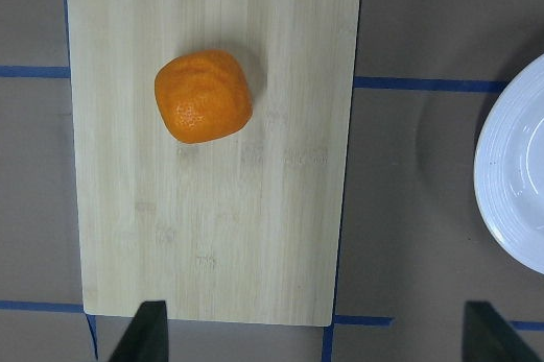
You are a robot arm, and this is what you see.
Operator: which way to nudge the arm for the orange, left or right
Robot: left
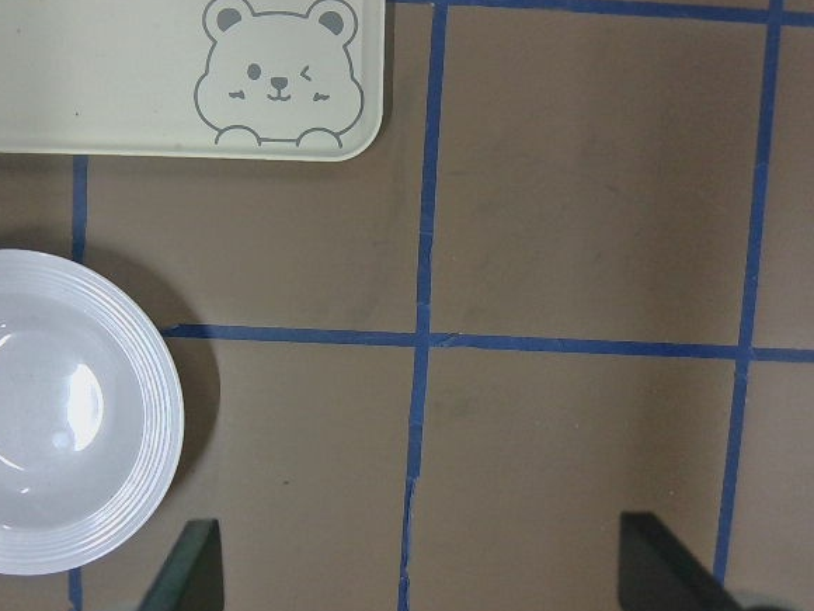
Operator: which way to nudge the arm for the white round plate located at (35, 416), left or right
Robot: left
